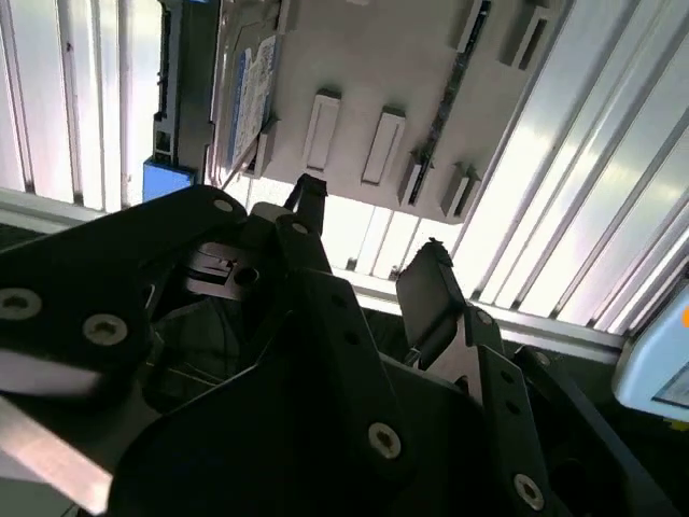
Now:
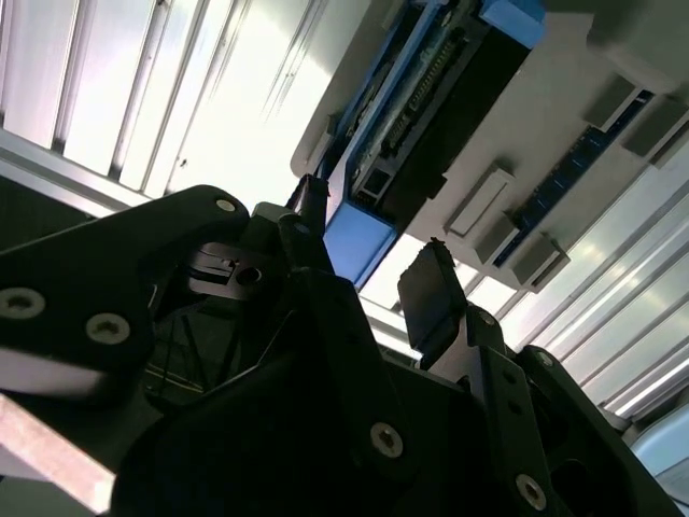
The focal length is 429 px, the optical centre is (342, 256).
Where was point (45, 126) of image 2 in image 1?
[16, 174]
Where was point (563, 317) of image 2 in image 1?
[514, 242]
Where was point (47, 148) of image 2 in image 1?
[22, 190]
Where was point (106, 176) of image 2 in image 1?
[71, 203]
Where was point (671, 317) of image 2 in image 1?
[626, 219]
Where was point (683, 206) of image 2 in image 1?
[591, 104]
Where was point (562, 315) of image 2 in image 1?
[512, 240]
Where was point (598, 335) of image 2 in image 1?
[557, 254]
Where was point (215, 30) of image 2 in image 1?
[114, 60]
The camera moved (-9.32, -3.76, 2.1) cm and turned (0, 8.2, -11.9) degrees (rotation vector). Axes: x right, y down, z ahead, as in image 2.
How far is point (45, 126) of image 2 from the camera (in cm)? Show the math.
Match in image 1: (16, 174)
Lens distortion: small
With the camera's turn undone = (16, 174) rotated by (0, -8.2, 11.9) degrees = (-64, 82)
Disparity in x = -64 - 45 = -109 px
Pixels from centre = -64 - 342 = -406 px
Depth = (focal length * move right - pixels from centre * move ahead) / disparity = (429 * (-9.32) - (-406) * 2.1) / (-109) = (-3998.28 - (-852.6)) / (-109) = -3145.68 / (-109) = 28.9 cm
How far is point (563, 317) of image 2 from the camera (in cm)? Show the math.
Match in image 1: (514, 242)
Lens distortion: small
With the camera's turn undone = (514, 242) rotated by (0, -8.2, 11.9) degrees = (446, 271)
Disparity in x = 446 - 563 = -117 px
Pixels from centre = 446 - 342 = 104 px
Depth = (focal length * move right - pixels from centre * move ahead) / disparity = (429 * (-9.32) - 104 * 2.1) / (-117) = (-3998.28 - 218.4) / (-117) = -4216.68 / (-117) = 36.0 cm
